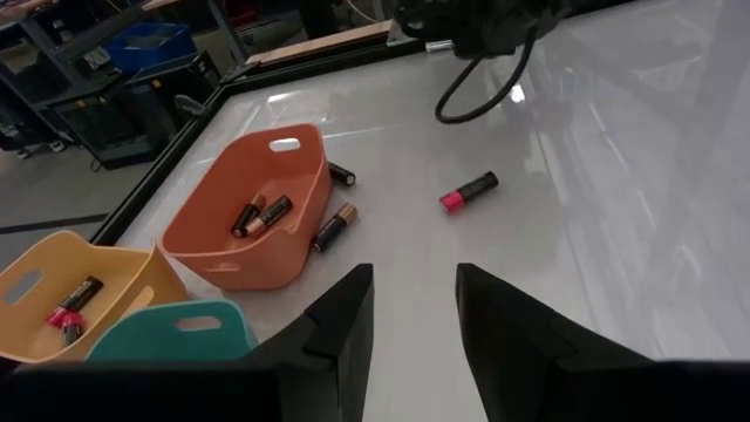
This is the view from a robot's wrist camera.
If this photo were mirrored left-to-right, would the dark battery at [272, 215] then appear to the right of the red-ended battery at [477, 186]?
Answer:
yes
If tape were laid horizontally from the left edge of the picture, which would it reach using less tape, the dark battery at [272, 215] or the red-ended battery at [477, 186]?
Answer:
the dark battery
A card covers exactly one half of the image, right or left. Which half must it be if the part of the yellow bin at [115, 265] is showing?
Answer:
right
